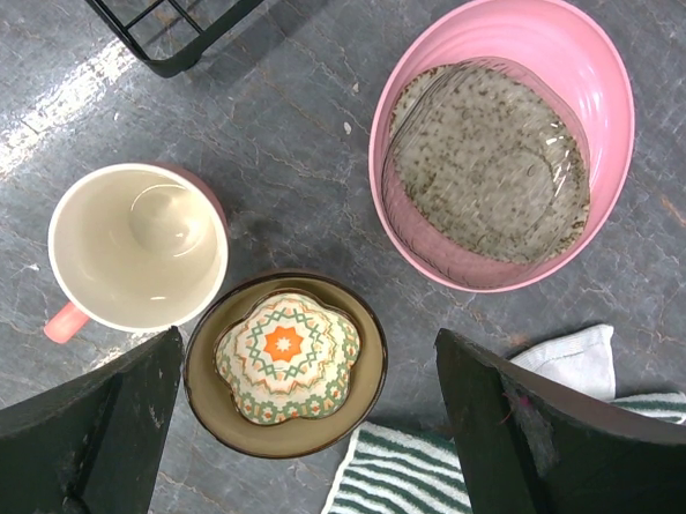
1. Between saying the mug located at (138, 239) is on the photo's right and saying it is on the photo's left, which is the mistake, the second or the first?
the first
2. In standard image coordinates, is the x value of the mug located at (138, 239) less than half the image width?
yes
